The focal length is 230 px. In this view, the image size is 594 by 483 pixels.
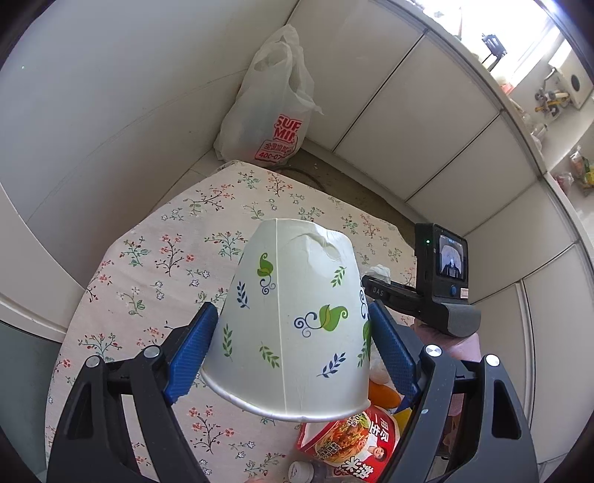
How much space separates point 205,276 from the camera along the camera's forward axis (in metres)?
0.27

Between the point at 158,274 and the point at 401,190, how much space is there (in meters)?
0.97

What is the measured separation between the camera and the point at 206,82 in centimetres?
41.8

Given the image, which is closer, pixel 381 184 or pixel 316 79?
pixel 316 79

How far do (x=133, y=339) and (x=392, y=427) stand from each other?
297 millimetres

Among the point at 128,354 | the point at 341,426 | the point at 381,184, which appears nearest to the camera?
the point at 341,426

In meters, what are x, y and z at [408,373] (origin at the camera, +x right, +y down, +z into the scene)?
(0.042, 0.047, 0.066)

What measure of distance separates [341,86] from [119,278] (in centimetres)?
82.5

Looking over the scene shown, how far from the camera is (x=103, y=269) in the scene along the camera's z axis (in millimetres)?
210

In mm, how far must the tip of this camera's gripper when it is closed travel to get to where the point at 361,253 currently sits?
303

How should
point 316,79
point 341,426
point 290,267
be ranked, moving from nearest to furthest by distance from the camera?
point 290,267, point 341,426, point 316,79

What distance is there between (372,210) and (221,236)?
0.78 metres

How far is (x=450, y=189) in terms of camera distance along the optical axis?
807 millimetres

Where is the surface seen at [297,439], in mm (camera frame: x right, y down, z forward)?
(5, 242, 210)

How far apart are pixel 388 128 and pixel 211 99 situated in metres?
0.62

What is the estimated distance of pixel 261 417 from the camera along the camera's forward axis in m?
0.21

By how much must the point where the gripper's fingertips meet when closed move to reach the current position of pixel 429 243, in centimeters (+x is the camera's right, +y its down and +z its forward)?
(14.3, -3.8, 7.9)

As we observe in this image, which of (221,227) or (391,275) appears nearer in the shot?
(221,227)

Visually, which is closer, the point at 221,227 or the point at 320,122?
the point at 221,227

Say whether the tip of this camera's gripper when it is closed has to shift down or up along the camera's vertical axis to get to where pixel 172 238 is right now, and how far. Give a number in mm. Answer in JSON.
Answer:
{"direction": "up", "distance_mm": 44}

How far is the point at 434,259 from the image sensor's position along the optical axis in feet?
0.65

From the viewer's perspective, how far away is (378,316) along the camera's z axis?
100 millimetres

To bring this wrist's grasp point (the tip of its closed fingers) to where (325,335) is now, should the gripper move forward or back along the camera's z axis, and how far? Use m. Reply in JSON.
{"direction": "back", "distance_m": 0.043}

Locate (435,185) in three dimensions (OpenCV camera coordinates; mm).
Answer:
(612, -261, 824)

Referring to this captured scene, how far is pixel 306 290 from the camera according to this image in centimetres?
9.4

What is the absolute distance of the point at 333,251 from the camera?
0.343ft

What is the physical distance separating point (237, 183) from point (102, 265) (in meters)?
0.25
